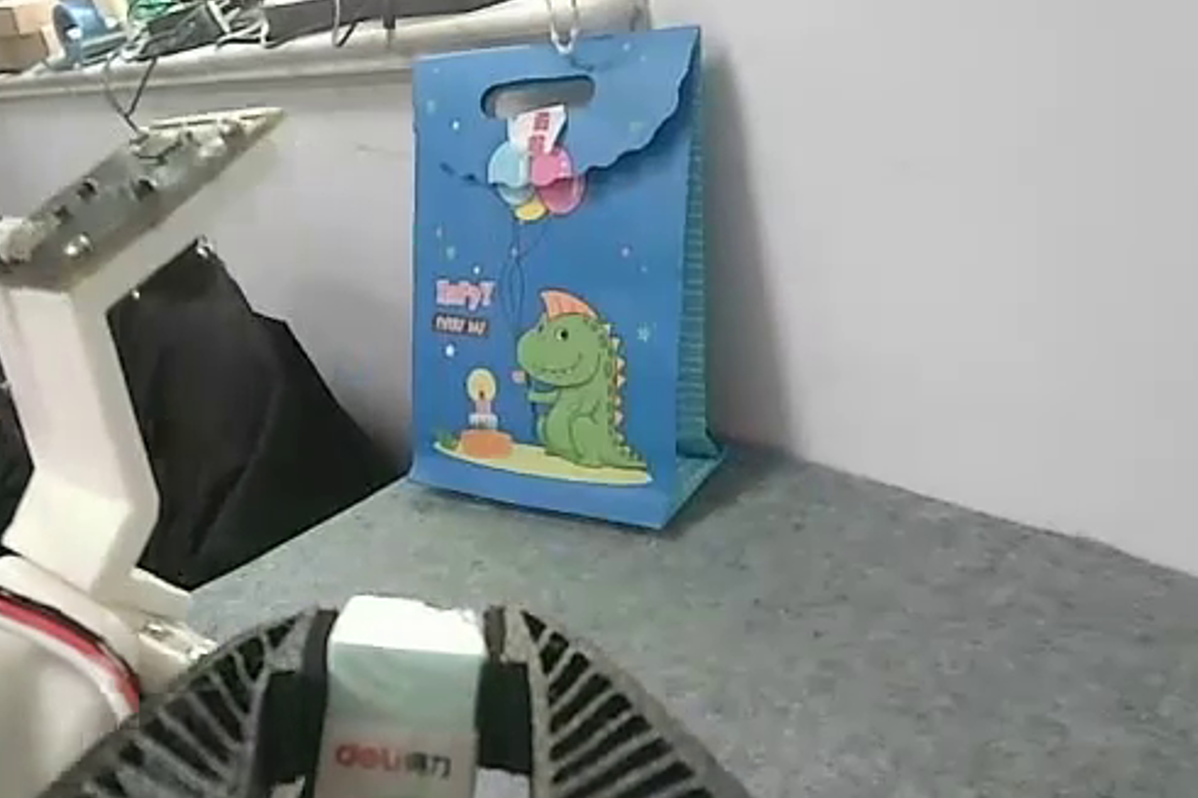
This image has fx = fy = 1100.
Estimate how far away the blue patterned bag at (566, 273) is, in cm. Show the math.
Real size ≈ 25.0 cm
Edges: (566, 57), (566, 511)
Size in pixels = 511 - 57 = 454 px
Depth = focal length · real size / size in pixels = 1100 · 25.0 / 454 = 60.6 cm
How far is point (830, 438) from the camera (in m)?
0.602
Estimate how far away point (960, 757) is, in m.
0.415
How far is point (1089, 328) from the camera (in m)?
0.470
